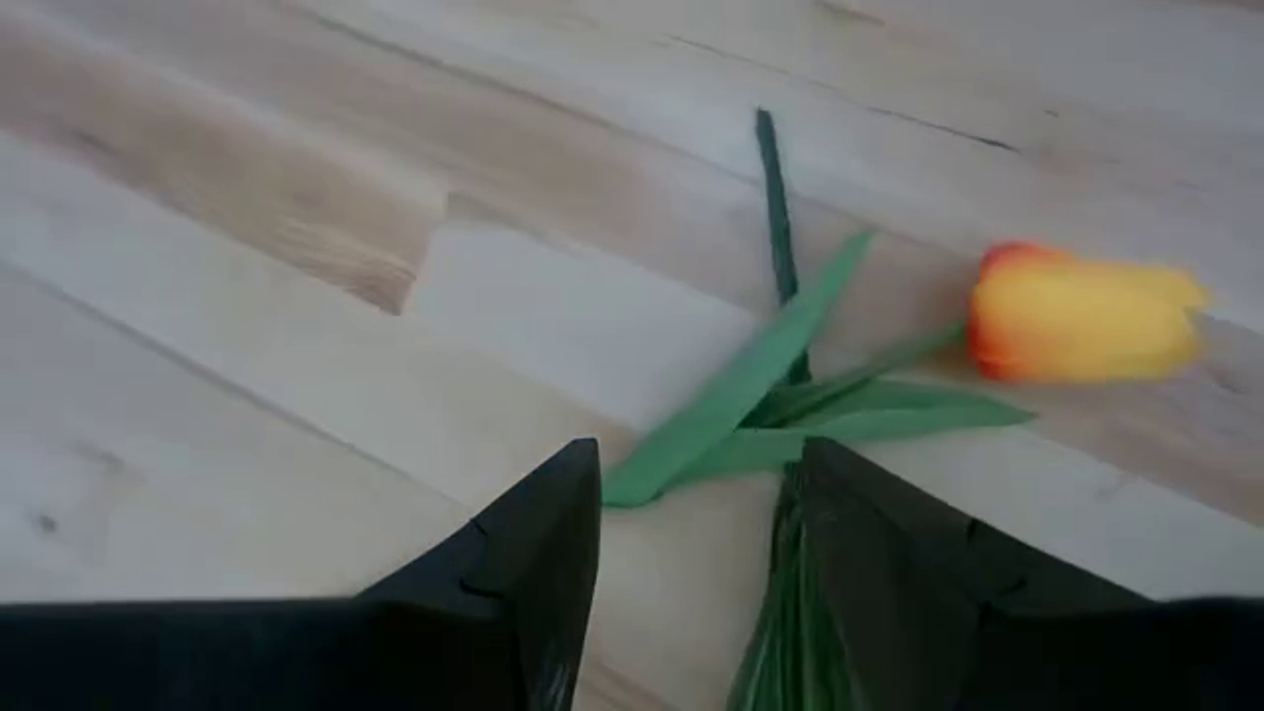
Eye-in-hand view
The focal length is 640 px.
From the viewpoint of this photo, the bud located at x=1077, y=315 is 14.0 centimeters away.
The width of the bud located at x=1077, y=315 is 2.8 centimeters.
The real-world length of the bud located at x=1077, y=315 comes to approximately 4.9 centimeters.
